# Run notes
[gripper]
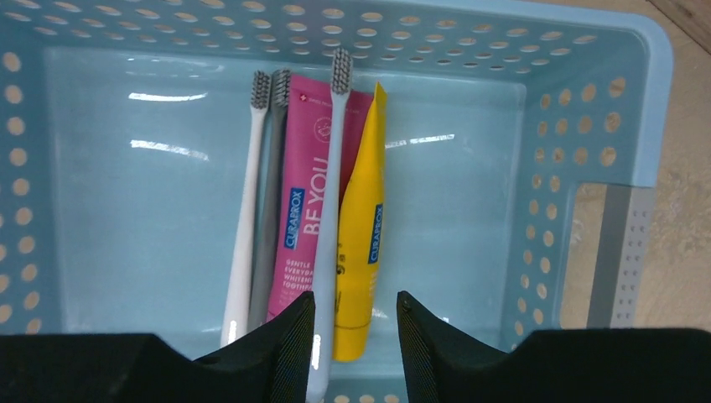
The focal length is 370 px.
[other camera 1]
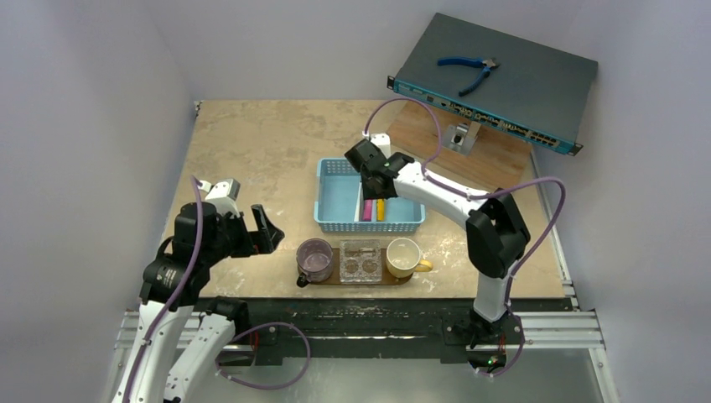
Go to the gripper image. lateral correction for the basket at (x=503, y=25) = right
